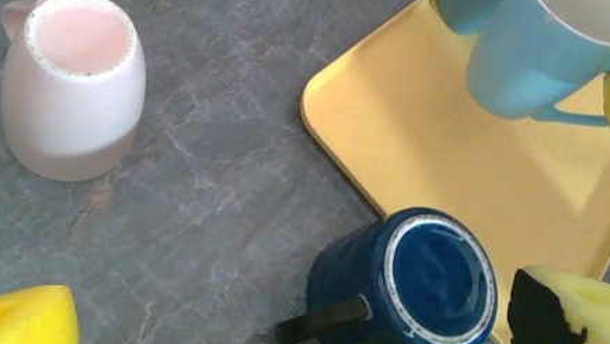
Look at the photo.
**Question:** If the light blue mug @ <516, 77> is pushed straight away from the pale pink mug @ <73, 84>, which way does the light blue mug @ <516, 77> slide in the image, left or right?
**Answer:** Right.

**Question:** Which way should a wrist camera swing, right or left, to re-center its view from the light blue mug @ <516, 77> to the pale pink mug @ <73, 84>?
**Answer:** Left.

